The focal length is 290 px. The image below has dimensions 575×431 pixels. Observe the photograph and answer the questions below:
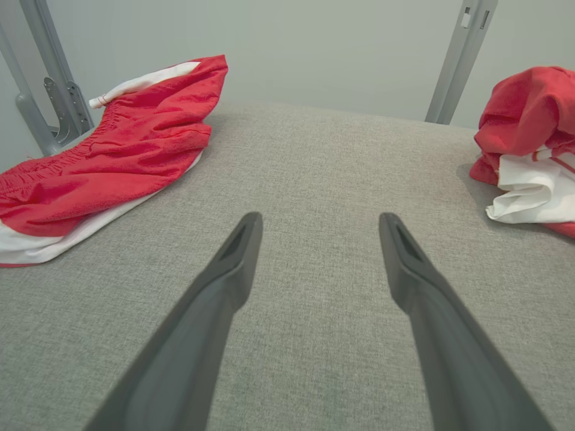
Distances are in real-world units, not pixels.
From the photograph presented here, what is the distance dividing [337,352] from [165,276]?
0.12m

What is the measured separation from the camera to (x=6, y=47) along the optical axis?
613 millimetres

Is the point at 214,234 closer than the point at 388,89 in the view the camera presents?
Yes

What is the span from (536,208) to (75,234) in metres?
0.35

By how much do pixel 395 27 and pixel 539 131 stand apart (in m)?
0.50

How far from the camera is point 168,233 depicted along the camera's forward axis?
8.84 inches

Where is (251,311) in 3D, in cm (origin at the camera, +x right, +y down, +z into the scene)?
(-2.2, 5.9, 18.3)

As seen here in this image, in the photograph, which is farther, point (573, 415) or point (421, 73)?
point (421, 73)

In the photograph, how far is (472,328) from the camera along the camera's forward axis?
6.4 cm

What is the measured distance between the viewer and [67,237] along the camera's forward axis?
216 millimetres

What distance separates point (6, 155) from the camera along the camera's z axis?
26.36 inches

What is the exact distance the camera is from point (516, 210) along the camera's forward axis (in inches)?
8.50

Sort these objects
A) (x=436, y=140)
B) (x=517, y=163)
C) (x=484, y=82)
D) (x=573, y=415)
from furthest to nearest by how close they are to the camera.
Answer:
1. (x=484, y=82)
2. (x=436, y=140)
3. (x=517, y=163)
4. (x=573, y=415)

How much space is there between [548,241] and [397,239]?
22.0 centimetres

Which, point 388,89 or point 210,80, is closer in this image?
point 210,80

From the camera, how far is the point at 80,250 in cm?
21.4

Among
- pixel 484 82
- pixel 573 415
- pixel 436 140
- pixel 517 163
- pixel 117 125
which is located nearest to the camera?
pixel 573 415

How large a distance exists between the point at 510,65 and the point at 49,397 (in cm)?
84.7

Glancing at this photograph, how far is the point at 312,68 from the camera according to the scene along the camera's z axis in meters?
0.66

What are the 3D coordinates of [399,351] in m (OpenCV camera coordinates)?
(0.064, 0.078, 0.166)

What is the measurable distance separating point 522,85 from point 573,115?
5.0cm

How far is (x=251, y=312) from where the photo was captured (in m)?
0.18

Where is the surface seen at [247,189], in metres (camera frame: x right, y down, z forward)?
(-0.035, -0.023, 0.261)
